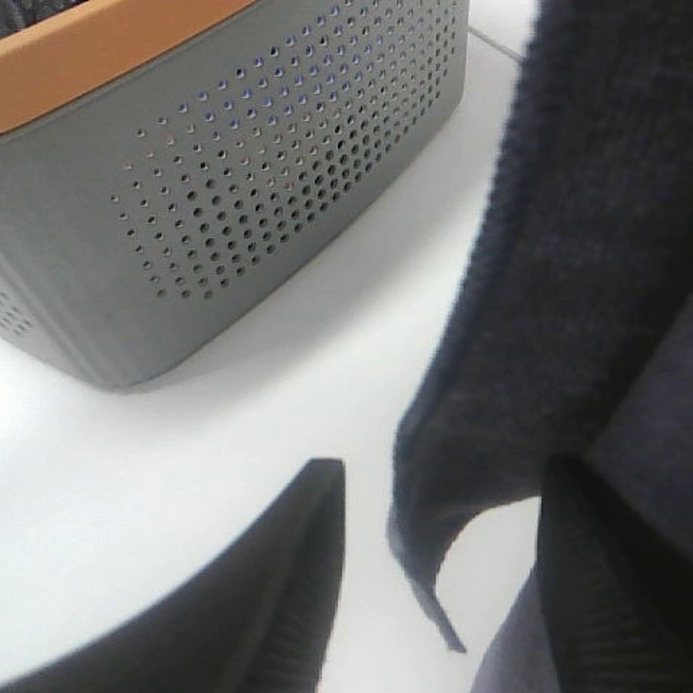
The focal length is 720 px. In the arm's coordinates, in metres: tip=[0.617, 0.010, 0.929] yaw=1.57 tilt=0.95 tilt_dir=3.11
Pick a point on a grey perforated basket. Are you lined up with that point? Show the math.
Grey perforated basket: at (149, 208)
Spot straight below the gripper: (409, 680)
Gap right in the image ≈ -0.111 m
Gap up in the image ≈ 0.164 m
Image right, in the arm's axes = (cos(yaw), sin(yaw)) = (cos(1.57), sin(1.57)) = (0.001, 1.000)
Image up, in the arm's axes = (-sin(yaw), cos(yaw)) = (-1.000, 0.001)
Move = gap right × image right + gap up × image up = -0.111 × (0.001, 1.000) + 0.164 × (-1.000, 0.001) = (-0.164, -0.111) m
New position = tip + move = (0.617, 0.010) + (-0.164, -0.111) = (0.453, -0.101) m
Distance to move = √((-0.164)² + (-0.111)²) = 0.198 m
Lined up (within 0.02 m)? 0.198 ≥ 0.02, so no
